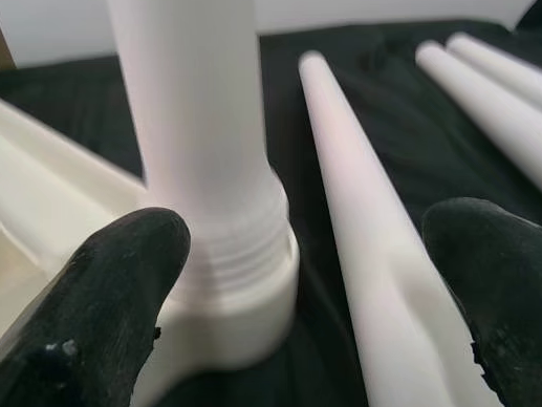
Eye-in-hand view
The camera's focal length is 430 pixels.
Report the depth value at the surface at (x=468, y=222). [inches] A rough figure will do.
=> 3 inches.
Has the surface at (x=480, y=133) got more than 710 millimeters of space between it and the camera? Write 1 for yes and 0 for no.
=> 0
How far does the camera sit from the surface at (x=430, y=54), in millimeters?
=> 410 millimeters.
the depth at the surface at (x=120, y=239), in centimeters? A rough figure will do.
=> 8 centimeters.
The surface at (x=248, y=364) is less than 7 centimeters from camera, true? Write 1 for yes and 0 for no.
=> 0
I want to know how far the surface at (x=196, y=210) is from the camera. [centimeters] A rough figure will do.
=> 12 centimeters.
